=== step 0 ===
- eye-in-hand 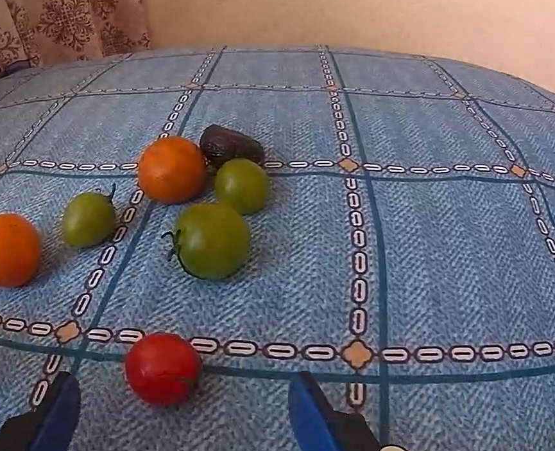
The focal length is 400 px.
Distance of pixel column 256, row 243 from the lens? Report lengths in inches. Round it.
around 8 inches
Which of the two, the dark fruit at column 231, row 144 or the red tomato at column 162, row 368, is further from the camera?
the dark fruit
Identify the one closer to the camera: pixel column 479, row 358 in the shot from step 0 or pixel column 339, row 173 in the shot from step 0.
pixel column 479, row 358 in the shot from step 0
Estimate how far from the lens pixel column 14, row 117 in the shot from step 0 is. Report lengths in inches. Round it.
around 12 inches
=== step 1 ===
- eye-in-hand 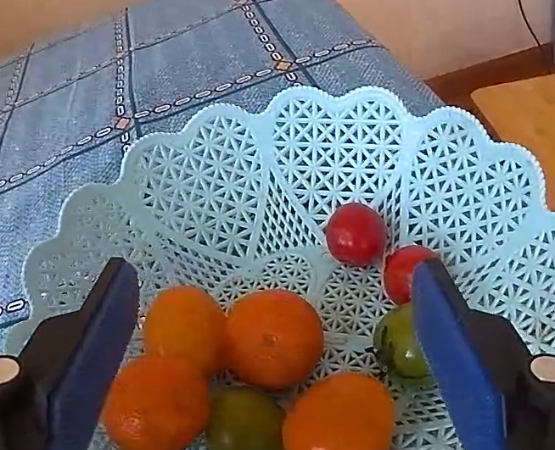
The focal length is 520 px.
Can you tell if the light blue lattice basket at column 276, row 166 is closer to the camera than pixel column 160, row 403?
no
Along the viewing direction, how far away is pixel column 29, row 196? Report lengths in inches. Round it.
around 13 inches
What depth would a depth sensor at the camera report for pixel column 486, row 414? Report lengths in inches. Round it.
around 3 inches
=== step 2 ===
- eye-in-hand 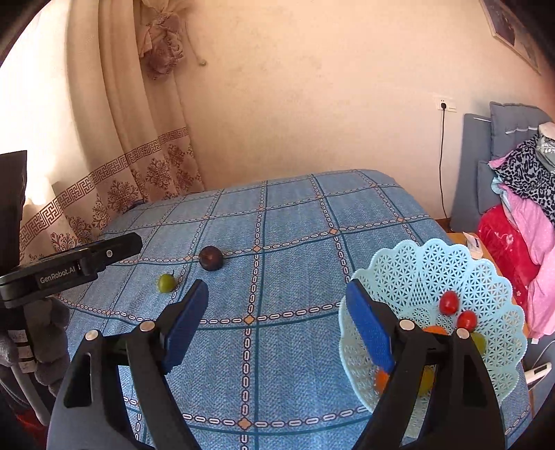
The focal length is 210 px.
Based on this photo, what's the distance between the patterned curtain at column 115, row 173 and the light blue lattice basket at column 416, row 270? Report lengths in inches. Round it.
around 34 inches
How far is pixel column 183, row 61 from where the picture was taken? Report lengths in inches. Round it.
around 32 inches
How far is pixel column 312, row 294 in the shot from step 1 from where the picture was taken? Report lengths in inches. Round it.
around 9 inches
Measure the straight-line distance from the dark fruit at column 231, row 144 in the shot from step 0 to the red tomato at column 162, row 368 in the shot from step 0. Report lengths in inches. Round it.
around 5 inches
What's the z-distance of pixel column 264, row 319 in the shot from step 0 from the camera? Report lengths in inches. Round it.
around 6 inches
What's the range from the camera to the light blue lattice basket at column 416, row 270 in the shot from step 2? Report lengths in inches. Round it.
around 8 inches
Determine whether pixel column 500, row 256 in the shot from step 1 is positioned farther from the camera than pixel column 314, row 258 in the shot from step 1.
no
